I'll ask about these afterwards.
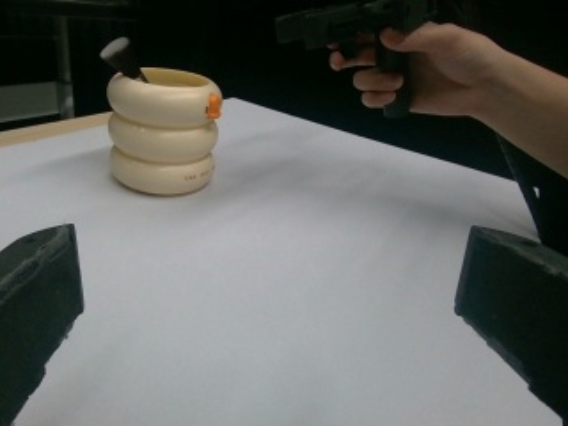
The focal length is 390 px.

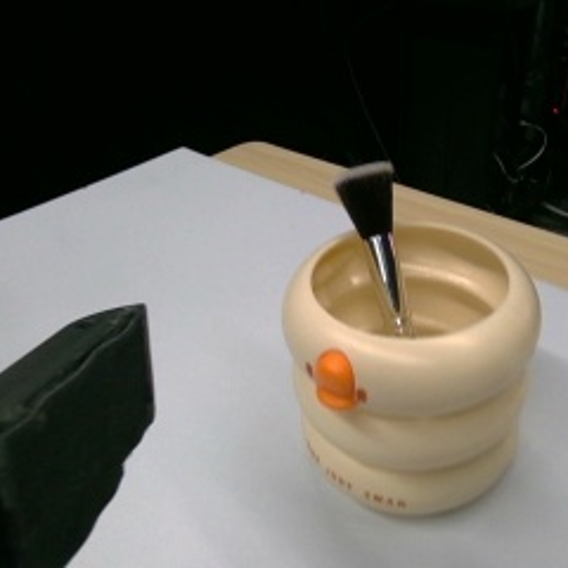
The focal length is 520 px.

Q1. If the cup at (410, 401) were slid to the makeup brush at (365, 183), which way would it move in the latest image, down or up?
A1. up

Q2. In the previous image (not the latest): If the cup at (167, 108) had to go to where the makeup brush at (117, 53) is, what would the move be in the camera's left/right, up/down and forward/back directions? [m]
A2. left 0.039 m, then up 0.043 m, then back 0.005 m

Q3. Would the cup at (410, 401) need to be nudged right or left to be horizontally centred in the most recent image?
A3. left

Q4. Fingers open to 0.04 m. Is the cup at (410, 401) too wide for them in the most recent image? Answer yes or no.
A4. yes

